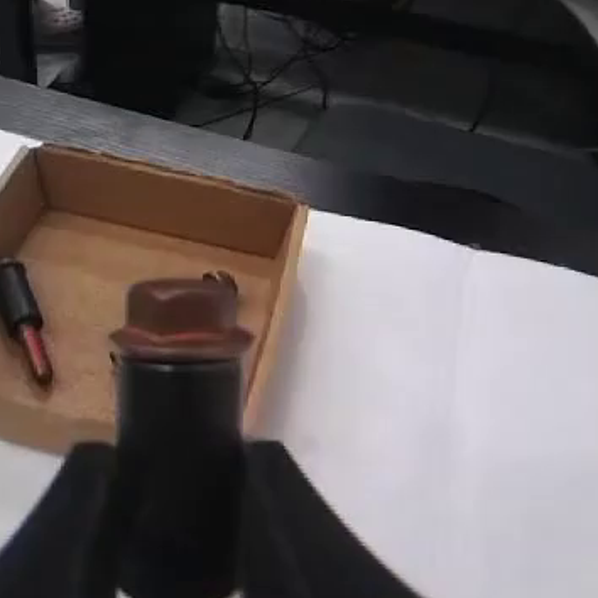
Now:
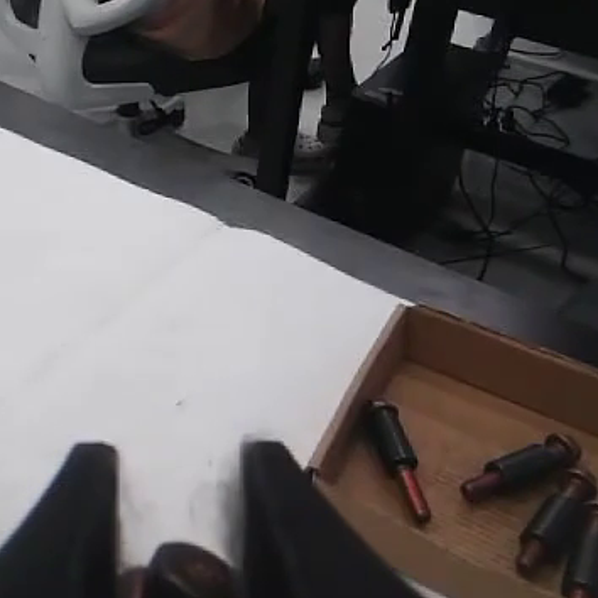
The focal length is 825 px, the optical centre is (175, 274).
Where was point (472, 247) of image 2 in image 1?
[239, 101]
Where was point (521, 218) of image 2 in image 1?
[281, 66]
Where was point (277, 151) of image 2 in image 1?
[11, 24]
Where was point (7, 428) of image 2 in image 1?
out of view
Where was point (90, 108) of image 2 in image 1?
out of view
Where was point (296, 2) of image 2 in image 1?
out of view
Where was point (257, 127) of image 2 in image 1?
[1, 5]
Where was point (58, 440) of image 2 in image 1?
out of view
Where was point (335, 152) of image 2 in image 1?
[81, 21]
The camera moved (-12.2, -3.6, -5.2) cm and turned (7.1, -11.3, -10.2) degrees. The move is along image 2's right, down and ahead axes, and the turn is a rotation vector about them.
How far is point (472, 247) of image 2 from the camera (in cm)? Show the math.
Same point in image 1: (239, 101)
Lens distortion: small
Corrected for the turn = (239, 101) rotated by (-7.1, 11.3, 10.2) degrees = (426, 230)
Shift in x = 426 − 472 = -46 px
Pixels from centre = 426 − 175 = 251 px
Depth = (focal length × move right − pixels from centre × move ahead) ÷ shift = (825 × (-12.2) − 251 × (-5.2)) ÷ (-46) = (-10065 − (-1305.2)) ÷ (-46) = -8759.8 ÷ (-46) = 190.4 cm
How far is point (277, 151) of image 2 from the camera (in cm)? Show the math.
Same point in image 1: (11, 24)
Lens distortion: small
Corrected for the turn = (11, 24) rotated by (-7.1, 11.3, 10.2) degrees = (213, 125)
Shift in x = 213 − 277 = -64 px
Pixels from centre = 213 − 175 = 38 px
Depth = (focal length × move right − pixels from centre × move ahead) ÷ shift = (825 × (-12.2) − 38 × (-5.2)) ÷ (-64) = (-10065 − (-197.6)) ÷ (-64) = -9867.4 ÷ (-64) = 154.2 cm
